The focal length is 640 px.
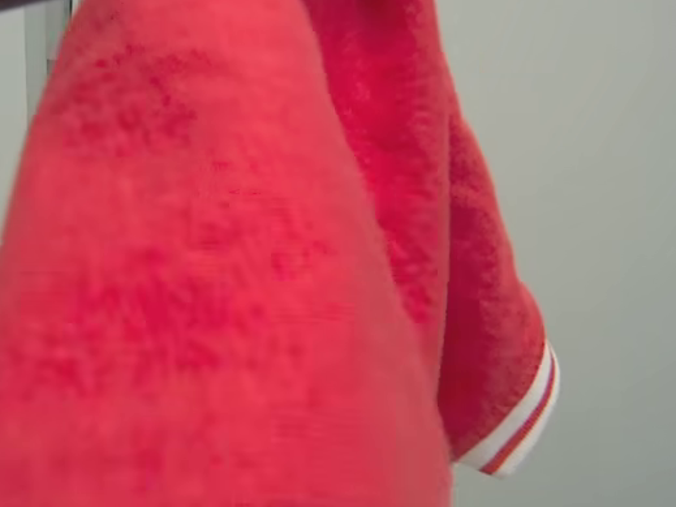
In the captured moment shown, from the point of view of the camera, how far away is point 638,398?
1.978ft

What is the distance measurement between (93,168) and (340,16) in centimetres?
6.9

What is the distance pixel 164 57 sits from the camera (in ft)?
0.272

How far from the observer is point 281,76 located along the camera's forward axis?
8.6cm

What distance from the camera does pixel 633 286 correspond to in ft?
1.881

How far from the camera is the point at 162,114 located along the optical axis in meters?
0.080

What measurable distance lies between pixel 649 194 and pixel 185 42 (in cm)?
53.3

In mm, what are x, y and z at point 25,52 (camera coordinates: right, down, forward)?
(-314, -203, 592)

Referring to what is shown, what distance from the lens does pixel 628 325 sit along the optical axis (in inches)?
23.03

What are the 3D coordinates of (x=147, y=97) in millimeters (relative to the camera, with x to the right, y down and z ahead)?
(-25, -21, 81)

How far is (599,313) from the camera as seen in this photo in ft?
1.938

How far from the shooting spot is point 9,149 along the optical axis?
0.615 m

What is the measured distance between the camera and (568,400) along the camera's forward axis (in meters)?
0.625

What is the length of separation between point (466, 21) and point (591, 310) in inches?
10.57

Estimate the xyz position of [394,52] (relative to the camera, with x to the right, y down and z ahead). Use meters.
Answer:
(0.011, -0.039, 0.126)
